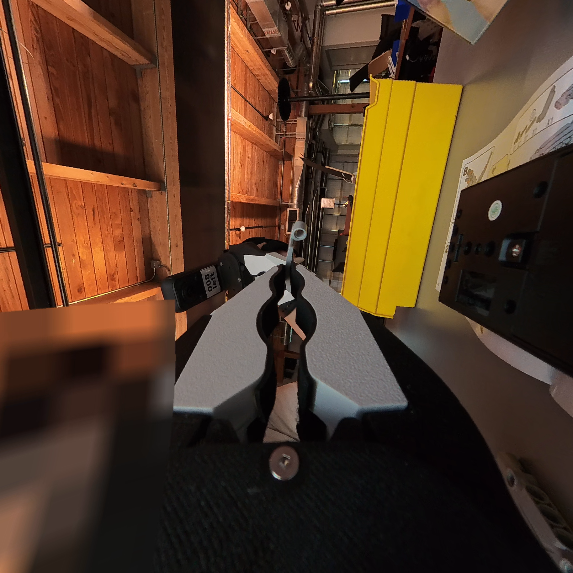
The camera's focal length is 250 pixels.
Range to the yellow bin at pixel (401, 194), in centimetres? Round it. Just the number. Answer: 32
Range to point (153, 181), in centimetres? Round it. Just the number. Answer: 311
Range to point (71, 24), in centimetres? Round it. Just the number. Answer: 217
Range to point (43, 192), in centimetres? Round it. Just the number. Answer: 182
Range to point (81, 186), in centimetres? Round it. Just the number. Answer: 247
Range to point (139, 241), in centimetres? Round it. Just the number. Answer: 318
